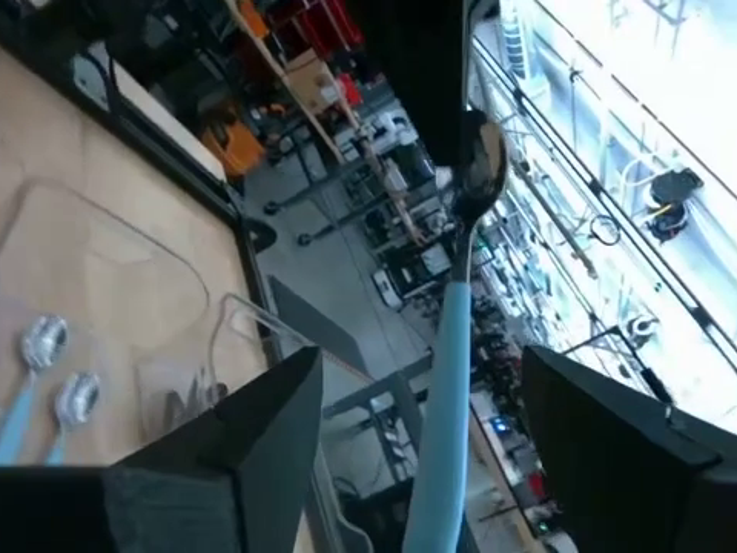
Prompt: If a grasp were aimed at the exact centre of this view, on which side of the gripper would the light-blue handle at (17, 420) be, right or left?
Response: left

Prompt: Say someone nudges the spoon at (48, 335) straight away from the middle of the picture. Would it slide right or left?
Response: left

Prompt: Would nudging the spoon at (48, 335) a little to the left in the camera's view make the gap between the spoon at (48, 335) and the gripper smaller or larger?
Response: larger

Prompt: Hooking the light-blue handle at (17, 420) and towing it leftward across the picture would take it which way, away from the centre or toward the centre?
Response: away from the centre

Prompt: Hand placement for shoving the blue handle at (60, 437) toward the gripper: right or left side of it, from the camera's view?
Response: left

